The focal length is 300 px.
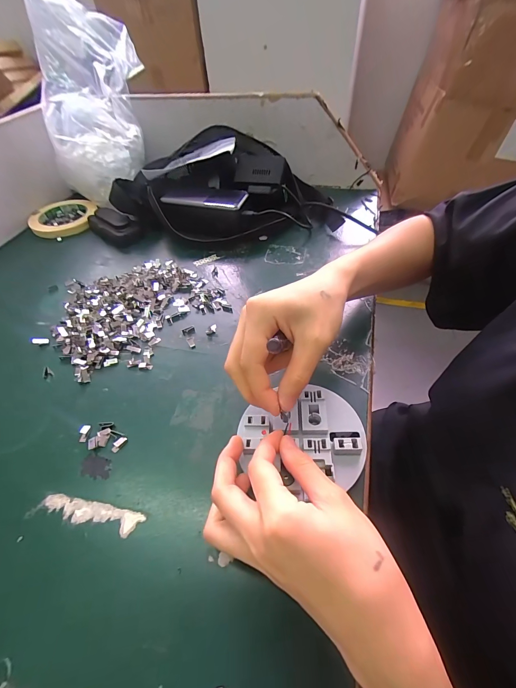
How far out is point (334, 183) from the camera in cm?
55.9

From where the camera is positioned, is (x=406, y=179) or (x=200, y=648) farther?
(x=406, y=179)

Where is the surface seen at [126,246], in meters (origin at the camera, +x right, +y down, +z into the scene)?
(-0.202, -0.149, 0.482)

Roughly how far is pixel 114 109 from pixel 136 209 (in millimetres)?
169

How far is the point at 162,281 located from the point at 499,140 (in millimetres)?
1324

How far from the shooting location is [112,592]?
199 millimetres

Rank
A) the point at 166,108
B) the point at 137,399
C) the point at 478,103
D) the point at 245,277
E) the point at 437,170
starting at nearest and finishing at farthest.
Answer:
the point at 137,399, the point at 245,277, the point at 166,108, the point at 478,103, the point at 437,170

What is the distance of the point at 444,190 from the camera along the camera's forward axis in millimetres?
1180

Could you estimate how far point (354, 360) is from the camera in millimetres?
310

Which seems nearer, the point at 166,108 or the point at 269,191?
the point at 269,191

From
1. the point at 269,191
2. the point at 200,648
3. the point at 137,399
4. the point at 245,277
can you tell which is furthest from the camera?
the point at 269,191

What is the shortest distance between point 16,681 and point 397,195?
1.445 m

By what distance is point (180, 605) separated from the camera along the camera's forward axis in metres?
0.193

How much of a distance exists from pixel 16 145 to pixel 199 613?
26.58 inches

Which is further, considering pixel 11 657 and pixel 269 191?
pixel 269 191

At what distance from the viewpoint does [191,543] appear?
0.215m

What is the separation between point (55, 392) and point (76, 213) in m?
0.391

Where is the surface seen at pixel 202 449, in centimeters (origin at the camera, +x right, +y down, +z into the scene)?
(-4.6, 9.0, 25.7)

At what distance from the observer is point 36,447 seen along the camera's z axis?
271 millimetres

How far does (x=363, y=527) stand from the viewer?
0.168 meters

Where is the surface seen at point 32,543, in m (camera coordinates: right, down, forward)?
(-0.164, 0.146, 0.222)

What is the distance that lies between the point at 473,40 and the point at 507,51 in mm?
100

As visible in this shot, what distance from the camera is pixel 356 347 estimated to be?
1.048 ft
